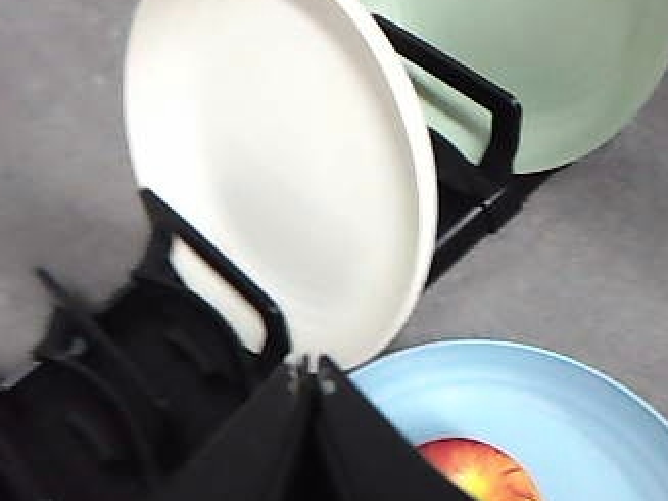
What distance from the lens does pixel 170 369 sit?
0.474 m

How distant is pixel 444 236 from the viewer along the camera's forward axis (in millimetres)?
482

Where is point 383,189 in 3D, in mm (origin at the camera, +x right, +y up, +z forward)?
(21, 26, 398)

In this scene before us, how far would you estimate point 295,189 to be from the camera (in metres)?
0.440

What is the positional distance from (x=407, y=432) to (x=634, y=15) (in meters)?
0.223

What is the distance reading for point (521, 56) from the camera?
0.489m

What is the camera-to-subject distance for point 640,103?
427 mm

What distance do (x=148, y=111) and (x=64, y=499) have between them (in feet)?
0.640

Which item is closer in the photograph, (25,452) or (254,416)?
(254,416)

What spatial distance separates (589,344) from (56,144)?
0.352 meters

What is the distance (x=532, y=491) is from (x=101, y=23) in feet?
1.505

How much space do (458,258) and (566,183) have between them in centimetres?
7.8

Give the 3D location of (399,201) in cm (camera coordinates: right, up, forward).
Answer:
(2.7, 2.1, 38.9)

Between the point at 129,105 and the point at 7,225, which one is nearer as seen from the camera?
the point at 129,105

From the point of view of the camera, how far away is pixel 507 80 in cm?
49.5

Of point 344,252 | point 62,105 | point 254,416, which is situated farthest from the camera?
point 62,105

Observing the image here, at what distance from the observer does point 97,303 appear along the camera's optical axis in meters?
0.517

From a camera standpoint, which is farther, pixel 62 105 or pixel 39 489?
pixel 62 105

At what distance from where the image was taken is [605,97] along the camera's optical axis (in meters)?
0.452

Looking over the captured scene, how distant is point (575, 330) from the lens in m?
0.465

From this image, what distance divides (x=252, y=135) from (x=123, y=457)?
166mm

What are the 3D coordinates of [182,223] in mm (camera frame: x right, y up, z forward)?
(-73, 13, 444)

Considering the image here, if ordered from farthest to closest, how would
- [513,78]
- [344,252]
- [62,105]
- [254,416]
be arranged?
[62,105] > [513,78] > [344,252] > [254,416]
